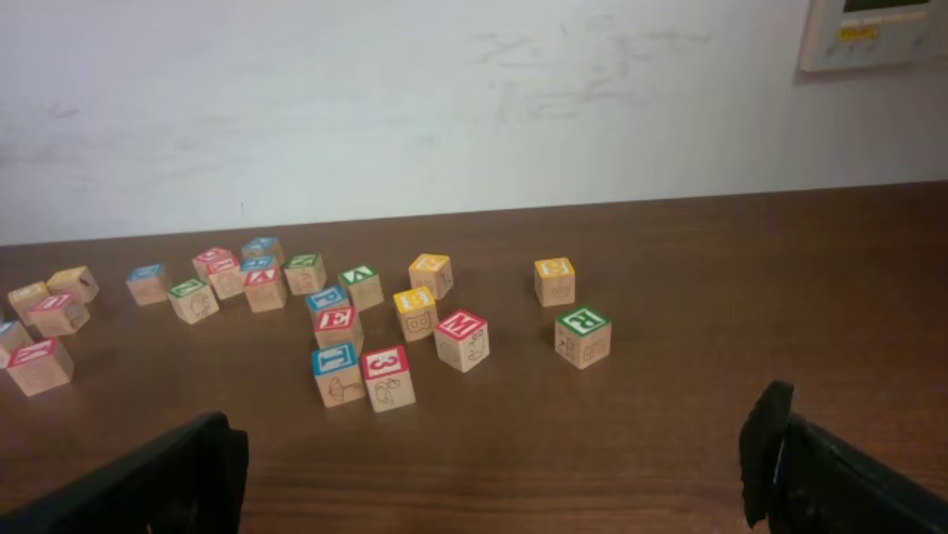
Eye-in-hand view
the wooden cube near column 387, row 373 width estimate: 0.030 m
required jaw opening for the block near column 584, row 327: 0.046 m
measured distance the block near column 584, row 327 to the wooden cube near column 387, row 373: 0.143 m
